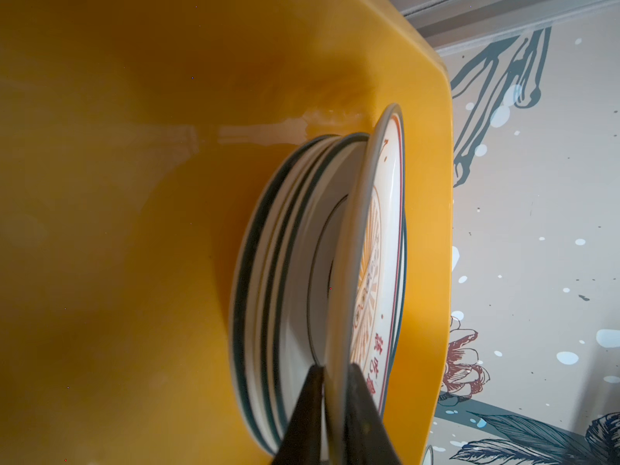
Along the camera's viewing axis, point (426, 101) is 17.5 cm out.
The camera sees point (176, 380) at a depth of 10.9 cm.
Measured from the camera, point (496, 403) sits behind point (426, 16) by 20.7 cm.
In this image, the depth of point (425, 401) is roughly 21.0 cm.
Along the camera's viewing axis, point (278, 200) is 10.6 cm out.
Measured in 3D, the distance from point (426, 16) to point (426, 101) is 11.6 cm.
